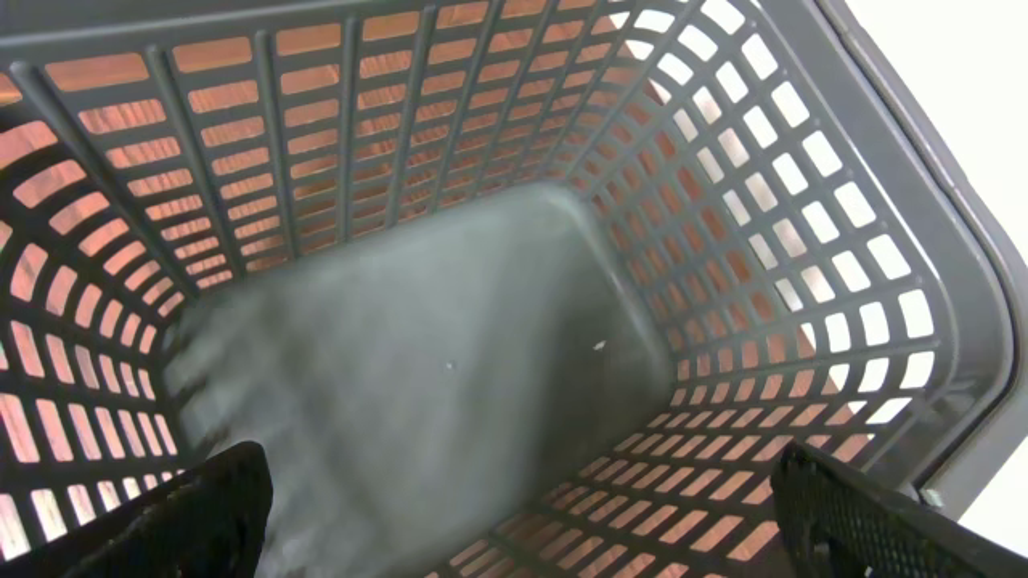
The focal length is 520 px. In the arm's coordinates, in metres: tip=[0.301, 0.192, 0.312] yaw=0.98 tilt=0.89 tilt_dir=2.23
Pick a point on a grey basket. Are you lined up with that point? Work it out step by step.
Grey basket: pixel (800, 238)
Spot straight below the gripper: (354, 485)
Offset right in the picture ≈ 0.238 m
Offset up in the picture ≈ 0.148 m
Picture right, in the arm's axes = (cos(yaw), sin(yaw)) = (cos(0.98), sin(0.98)) = (0.557, 0.830)
Picture up, in the arm's axes = (-sin(yaw), cos(yaw)) = (-0.830, 0.557)
Move = offset right × picture right + offset up × picture up = 0.238 × (0.557, 0.830) + 0.148 × (-0.830, 0.557) = (0.010, 0.280) m
New position = tip + move = (0.301, 0.192) + (0.010, 0.280) = (0.311, 0.472) m
Length of the move = √(0.010² + 0.280²) = 0.280 m
Lined up (within 0.02 m)? 0.280 ≥ 0.02, so no
